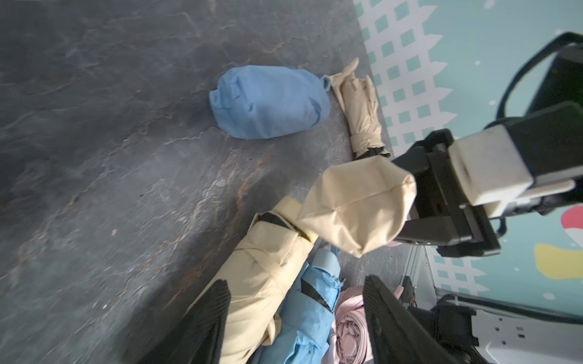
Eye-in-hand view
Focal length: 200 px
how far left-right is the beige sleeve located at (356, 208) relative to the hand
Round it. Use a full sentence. The left-right offset of the beige sleeve located at (356, 208) with respect to the end effector is 4 cm to the right.
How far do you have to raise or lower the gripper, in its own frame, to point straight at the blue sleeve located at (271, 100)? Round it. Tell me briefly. It's 6 cm up in the gripper's frame.
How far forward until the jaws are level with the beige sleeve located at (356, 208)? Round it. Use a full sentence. Projected onto the approach axis, the distance from the fingertips to the beige sleeve located at (356, 208) comes to 4 cm.
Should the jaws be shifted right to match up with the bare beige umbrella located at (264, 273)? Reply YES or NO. NO
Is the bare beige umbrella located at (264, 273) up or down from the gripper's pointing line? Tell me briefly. Move down.
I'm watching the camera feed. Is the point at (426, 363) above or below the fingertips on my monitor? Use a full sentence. The point at (426, 363) appears below the fingertips in the photo.
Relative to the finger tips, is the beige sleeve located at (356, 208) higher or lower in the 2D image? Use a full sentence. The beige sleeve located at (356, 208) is higher in the 2D image.
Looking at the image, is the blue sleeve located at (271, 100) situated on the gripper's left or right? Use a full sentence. Relative to my fingers, the blue sleeve located at (271, 100) is on my left.
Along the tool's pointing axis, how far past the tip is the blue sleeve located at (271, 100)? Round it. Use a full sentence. Ignoring sideways offset, the blue sleeve located at (271, 100) is ahead of the fingertips along the gripper's axis by 14 cm.
